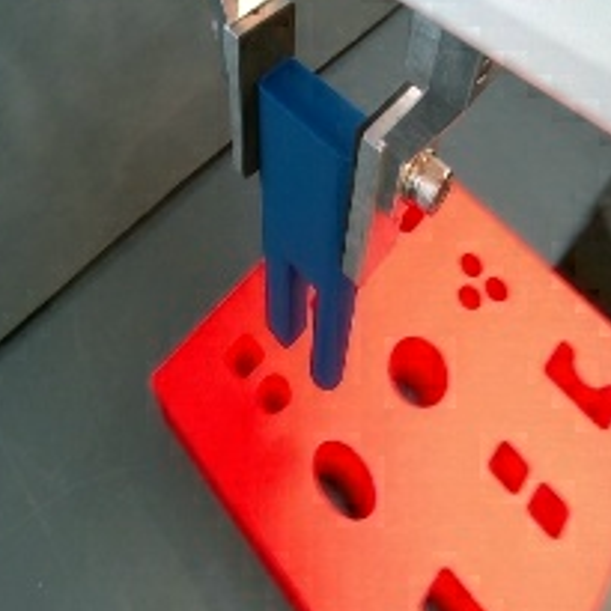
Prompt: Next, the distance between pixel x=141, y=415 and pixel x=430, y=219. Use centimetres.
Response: 22.4 centimetres

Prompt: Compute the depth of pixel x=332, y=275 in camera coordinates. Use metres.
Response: 0.158 metres

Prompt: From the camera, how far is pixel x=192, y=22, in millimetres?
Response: 366 millimetres

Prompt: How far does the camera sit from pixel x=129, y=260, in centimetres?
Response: 35.5 centimetres

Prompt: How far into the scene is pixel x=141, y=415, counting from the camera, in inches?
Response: 12.2 inches

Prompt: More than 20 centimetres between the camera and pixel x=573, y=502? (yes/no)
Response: yes

